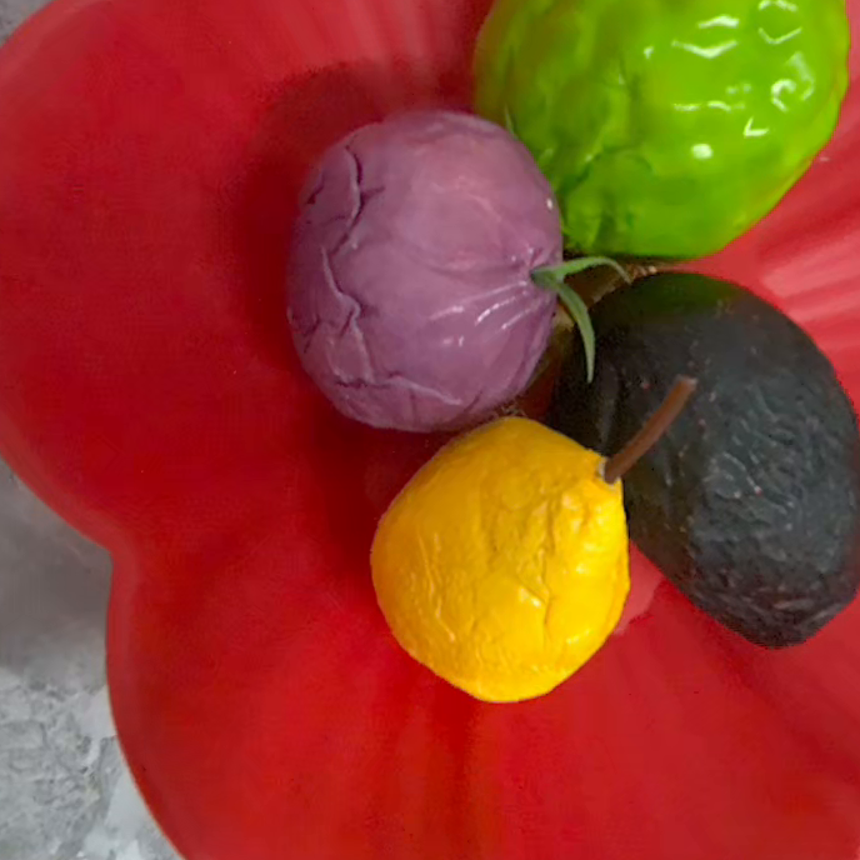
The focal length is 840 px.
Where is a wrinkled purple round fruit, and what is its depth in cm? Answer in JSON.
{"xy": [428, 238], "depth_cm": 14.5}
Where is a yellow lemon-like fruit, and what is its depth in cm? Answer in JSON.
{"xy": [503, 576], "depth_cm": 15.3}
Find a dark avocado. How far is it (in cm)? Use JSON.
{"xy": [744, 498], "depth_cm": 16.9}
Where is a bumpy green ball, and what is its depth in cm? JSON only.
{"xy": [661, 50], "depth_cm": 15.2}
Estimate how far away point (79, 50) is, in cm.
13.3
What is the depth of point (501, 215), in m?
0.150
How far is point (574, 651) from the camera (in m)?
0.161
